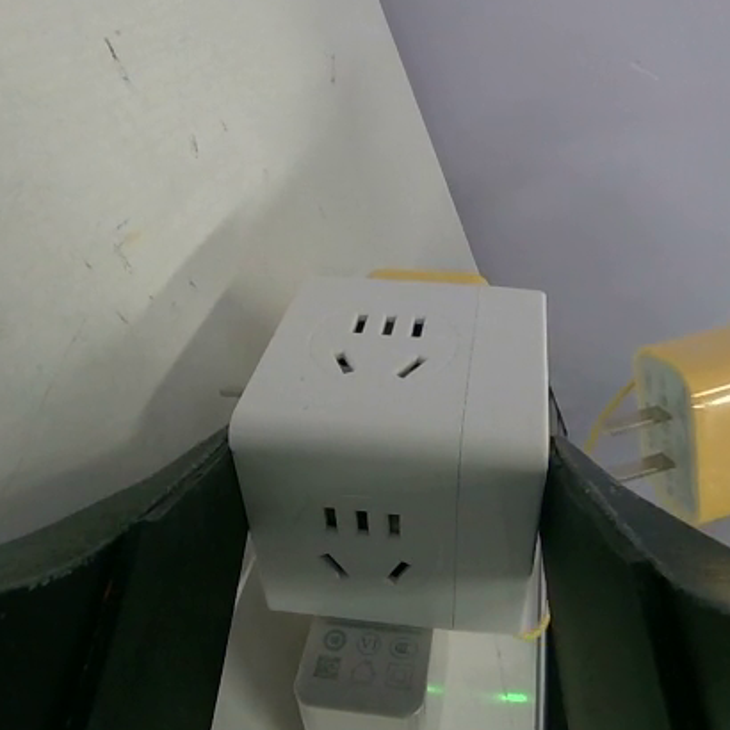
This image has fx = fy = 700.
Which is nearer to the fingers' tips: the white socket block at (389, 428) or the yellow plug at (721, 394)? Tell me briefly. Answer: The nearer one: the white socket block.
